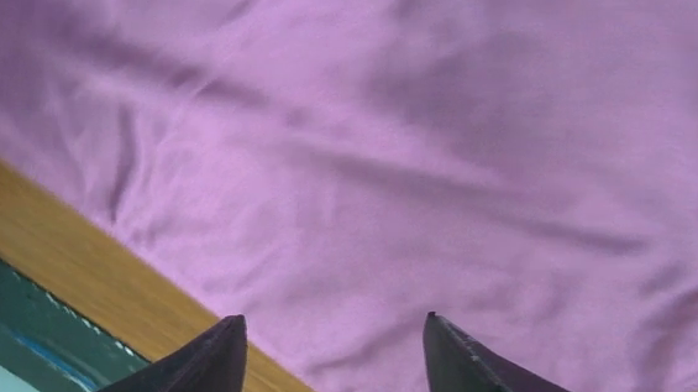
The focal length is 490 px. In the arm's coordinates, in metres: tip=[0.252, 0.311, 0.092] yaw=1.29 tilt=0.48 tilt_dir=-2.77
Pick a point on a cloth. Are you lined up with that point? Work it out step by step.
Cloth: pixel (481, 142)
Spot straight below the gripper: (390, 221)
Offset right in the picture ≈ 0.035 m
Offset up in the picture ≈ 0.038 m
Picture right, in the arm's axes = (cos(yaw), sin(yaw)) = (cos(1.29), sin(1.29)) = (0.277, 0.961)
Picture up, in the arm's axes = (-sin(yaw), cos(yaw)) = (-0.961, 0.277)
Move = offset right × picture right + offset up × picture up = 0.035 × (0.277, 0.961) + 0.038 × (-0.961, 0.277) = (-0.027, 0.044) m
New position = tip + move = (0.252, 0.311) + (-0.027, 0.044) = (0.225, 0.355) m
Distance to move = √((-0.027)² + 0.044²) = 0.052 m
Lined up (within 0.02 m)? 0.052 ≥ 0.02, so no
